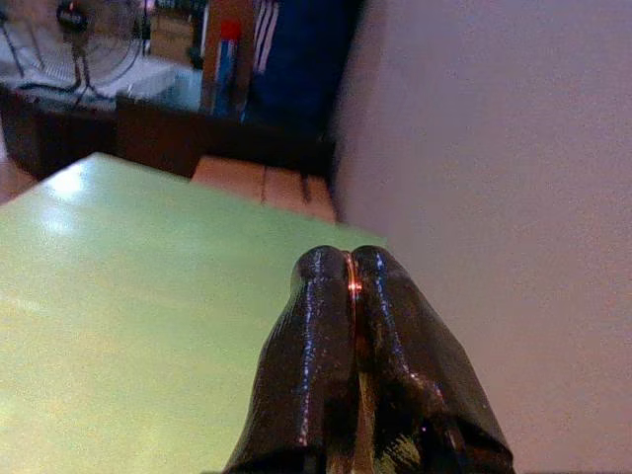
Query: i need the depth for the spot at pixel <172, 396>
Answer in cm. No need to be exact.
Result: 29 cm
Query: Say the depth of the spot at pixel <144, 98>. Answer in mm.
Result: 885 mm
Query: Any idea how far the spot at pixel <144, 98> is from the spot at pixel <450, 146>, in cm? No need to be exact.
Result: 72 cm
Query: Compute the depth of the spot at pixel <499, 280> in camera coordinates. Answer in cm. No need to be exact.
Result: 32 cm
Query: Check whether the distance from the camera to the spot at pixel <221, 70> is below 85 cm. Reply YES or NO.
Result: NO
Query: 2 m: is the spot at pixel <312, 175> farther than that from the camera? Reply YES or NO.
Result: NO
